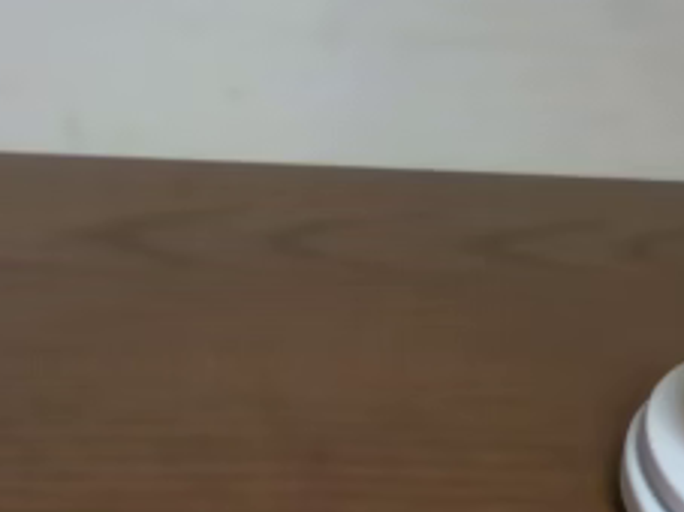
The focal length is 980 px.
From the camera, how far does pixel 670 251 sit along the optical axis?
55.4cm

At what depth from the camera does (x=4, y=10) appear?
22.31 inches

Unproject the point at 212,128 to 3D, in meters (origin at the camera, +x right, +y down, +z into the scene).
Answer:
(-0.072, -0.074, 0.605)

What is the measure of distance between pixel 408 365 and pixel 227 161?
228mm

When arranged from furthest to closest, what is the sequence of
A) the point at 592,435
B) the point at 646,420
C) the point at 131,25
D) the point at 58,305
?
the point at 131,25, the point at 58,305, the point at 592,435, the point at 646,420

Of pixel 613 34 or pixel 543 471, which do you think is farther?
pixel 613 34

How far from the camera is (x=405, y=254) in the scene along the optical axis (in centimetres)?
52.8

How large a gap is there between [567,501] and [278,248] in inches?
8.69

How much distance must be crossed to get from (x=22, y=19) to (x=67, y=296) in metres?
0.180

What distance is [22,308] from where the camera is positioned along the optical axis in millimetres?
457

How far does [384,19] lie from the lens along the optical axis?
1.907 ft

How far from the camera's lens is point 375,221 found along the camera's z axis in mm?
558

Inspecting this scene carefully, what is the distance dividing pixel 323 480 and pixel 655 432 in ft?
0.405

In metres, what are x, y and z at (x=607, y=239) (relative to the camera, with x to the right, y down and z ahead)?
(0.156, -0.010, 0.560)

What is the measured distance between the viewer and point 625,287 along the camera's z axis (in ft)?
1.673

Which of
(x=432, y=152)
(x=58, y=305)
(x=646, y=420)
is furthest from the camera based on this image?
(x=432, y=152)

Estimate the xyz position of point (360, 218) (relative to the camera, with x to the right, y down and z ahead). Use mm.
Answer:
(13, -21, 561)

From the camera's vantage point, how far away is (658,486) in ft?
1.068

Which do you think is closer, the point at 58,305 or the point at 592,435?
the point at 592,435

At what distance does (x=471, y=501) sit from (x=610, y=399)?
0.319ft

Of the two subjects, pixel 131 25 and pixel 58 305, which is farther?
pixel 131 25

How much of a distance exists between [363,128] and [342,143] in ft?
0.052

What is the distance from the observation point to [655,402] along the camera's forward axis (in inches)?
14.20
